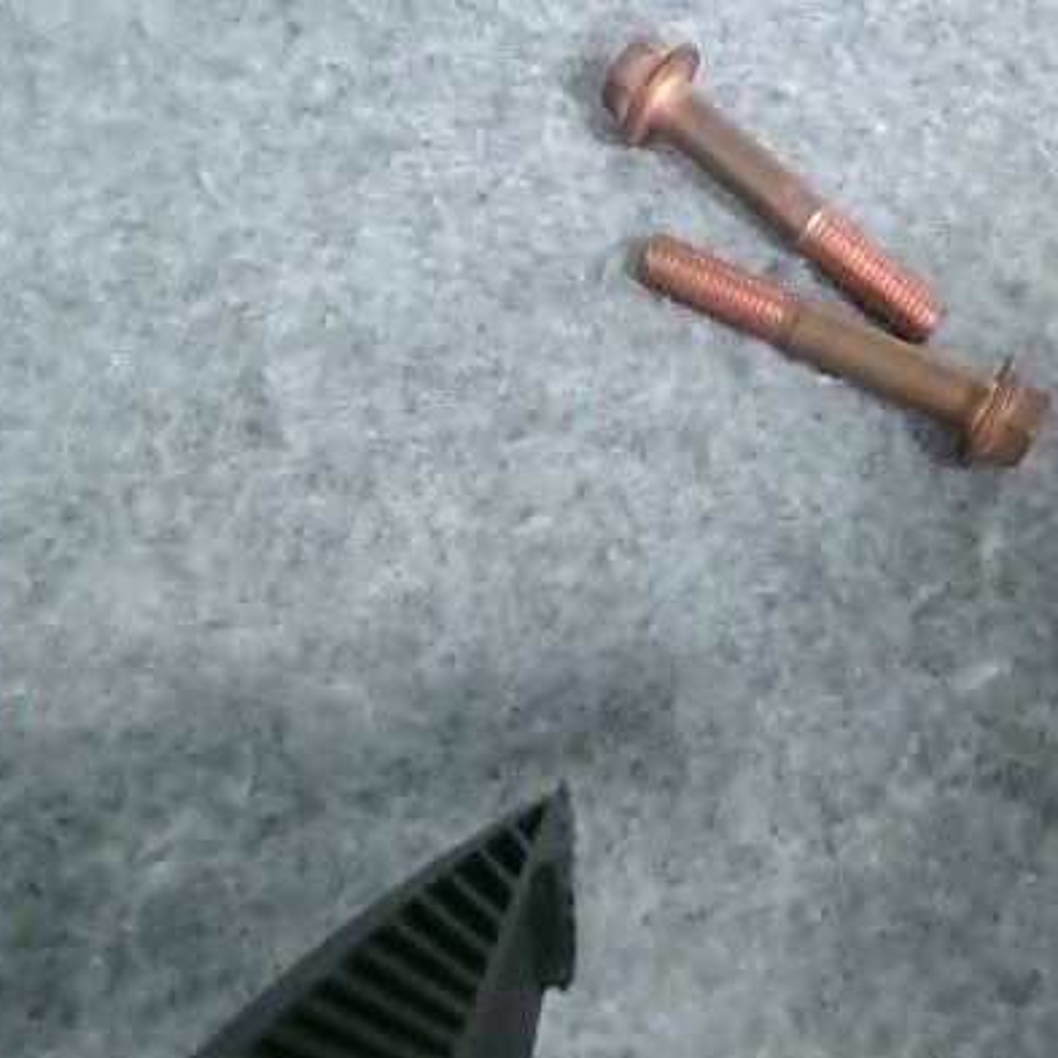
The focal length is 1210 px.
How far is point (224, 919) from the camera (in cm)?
16.5
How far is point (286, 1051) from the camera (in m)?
0.088
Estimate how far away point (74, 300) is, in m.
0.195
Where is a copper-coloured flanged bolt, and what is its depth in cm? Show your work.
Position in the image: (652, 95)
Edges: (623, 55), (876, 316)
Size in pixels = √((876 − 623)² + (316 − 55)²) = 363 px
True size ≈ 6.5 cm
Distance = focal length × true size ÷ size in pixels = 1210 × 6.5 ÷ 363 = 21.7 cm
